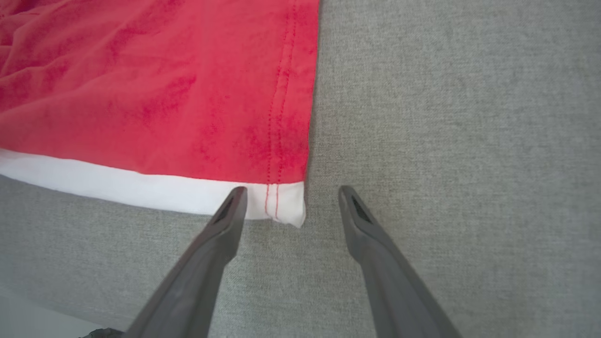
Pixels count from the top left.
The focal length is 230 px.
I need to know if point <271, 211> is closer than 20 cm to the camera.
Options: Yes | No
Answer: Yes
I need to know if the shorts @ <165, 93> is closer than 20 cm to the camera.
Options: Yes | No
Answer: Yes
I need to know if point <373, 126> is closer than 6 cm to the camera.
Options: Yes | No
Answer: No
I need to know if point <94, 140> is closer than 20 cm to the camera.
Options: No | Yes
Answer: Yes
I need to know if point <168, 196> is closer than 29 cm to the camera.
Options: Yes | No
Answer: Yes
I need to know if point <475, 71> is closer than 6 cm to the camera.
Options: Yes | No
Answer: No
